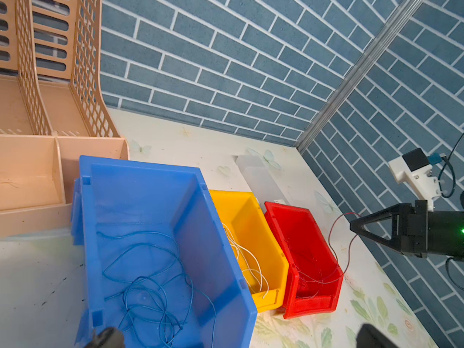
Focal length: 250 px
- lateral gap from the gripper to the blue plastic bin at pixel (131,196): left: 143 mm
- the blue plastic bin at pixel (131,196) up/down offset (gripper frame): down: 73 mm
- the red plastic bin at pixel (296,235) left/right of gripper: right
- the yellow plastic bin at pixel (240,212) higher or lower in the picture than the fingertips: higher
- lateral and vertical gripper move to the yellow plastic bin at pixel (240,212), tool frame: right: 3 mm, then down: 157 mm
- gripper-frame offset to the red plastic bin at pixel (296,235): right: 120 mm, then down: 223 mm, then forward: 353 mm
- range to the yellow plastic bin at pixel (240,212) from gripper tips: 366 mm
